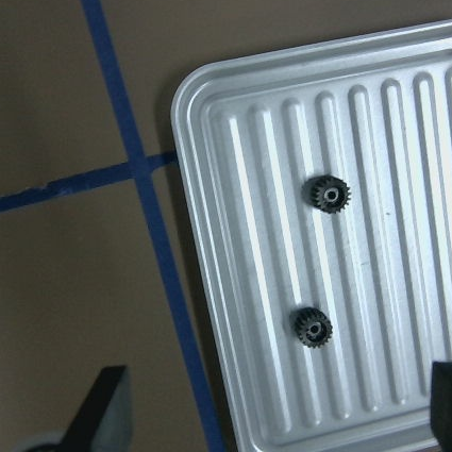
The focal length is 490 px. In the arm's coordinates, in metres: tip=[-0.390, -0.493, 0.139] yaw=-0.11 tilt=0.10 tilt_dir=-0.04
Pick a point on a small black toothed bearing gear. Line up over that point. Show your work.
Small black toothed bearing gear: at (313, 324)
Spot straight below the gripper: (238, 274)
Offset right in the picture ≈ 0.045 m
Offset up in the picture ≈ -0.031 m
Picture right, in the arm's axes = (cos(yaw), sin(yaw)) = (cos(-0.11), sin(-0.11)) = (0.994, -0.110)
Picture up, in the arm's axes = (-sin(yaw), cos(yaw)) = (0.110, 0.994)
Move = offset right × picture right + offset up × picture up = 0.045 × (0.994, -0.110) + (-0.031) × (0.110, 0.994) = (0.041, -0.036) m
New position = tip + move = (-0.390, -0.493) + (0.041, -0.036) = (-0.349, -0.529) m
Distance to move = √(0.041² + (-0.036)²) = 0.055 m
Lined up already (within 0.02 m)? 0.055 ≥ 0.02, so no
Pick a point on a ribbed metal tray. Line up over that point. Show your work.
Ribbed metal tray: at (416, 271)
Spot straight below the gripper: (238, 274)
Offset right in the picture ≈ 0.113 m
Offset up in the picture ≈ -0.004 m
Picture right, in the arm's axes = (cos(yaw), sin(yaw)) = (cos(-0.11), sin(-0.11)) = (0.994, -0.110)
Picture up, in the arm's axes = (-sin(yaw), cos(yaw)) = (0.110, 0.994)
Move = offset right × picture right + offset up × picture up = 0.113 × (0.994, -0.110) + (-0.004) × (0.110, 0.994) = (0.112, -0.016) m
New position = tip + move = (-0.390, -0.493) + (0.112, -0.016) = (-0.278, -0.509) m
Distance to move = √(0.112² + (-0.016)²) = 0.113 m
Lined up already (within 0.02 m)? 0.113 ≥ 0.02, so no
